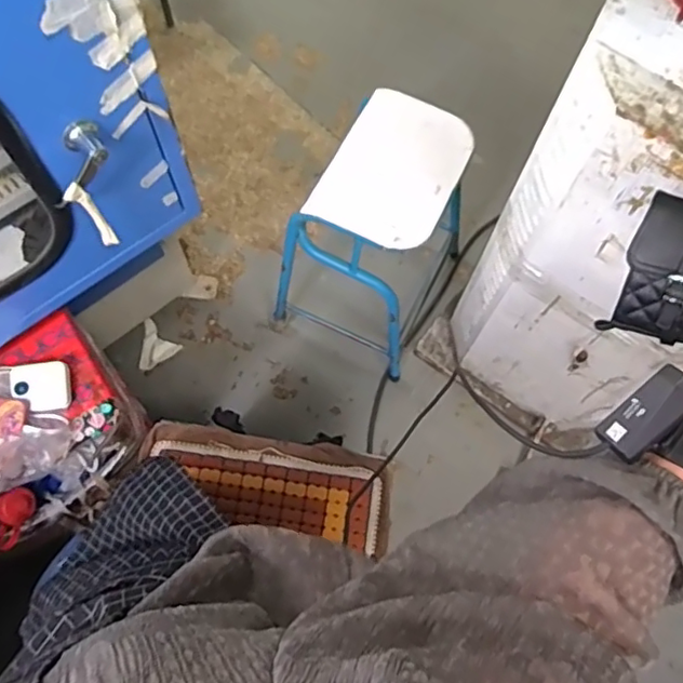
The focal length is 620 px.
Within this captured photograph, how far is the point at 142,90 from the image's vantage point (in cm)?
67.9

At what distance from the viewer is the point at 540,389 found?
4.200 ft

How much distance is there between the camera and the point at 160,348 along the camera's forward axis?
58.27 inches

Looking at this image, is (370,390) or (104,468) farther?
(370,390)

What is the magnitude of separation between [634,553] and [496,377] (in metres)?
0.972

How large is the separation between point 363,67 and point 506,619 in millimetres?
1980

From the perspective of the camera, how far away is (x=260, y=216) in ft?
5.341

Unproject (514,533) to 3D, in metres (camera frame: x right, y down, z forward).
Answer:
(0.119, 0.131, 0.424)

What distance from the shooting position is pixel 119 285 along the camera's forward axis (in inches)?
49.56

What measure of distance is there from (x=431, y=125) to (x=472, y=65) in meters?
1.089

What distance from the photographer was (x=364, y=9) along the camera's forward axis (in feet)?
6.849

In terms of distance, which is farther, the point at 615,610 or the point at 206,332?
the point at 206,332

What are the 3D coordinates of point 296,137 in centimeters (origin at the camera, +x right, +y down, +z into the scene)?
(-12.3, -56.2, 169.7)

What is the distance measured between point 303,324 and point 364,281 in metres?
0.360

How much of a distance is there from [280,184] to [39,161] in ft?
3.400

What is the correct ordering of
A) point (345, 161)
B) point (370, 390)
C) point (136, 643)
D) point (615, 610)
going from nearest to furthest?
point (136, 643)
point (615, 610)
point (345, 161)
point (370, 390)

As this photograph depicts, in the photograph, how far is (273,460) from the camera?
877 mm

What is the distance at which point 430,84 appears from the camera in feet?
6.635

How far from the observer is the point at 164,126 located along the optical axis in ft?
2.453

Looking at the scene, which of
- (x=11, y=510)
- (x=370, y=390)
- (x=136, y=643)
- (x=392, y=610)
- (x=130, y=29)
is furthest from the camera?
(x=370, y=390)

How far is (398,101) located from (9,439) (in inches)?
33.72

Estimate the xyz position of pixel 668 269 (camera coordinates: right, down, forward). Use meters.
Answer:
(0.252, -0.055, 0.472)
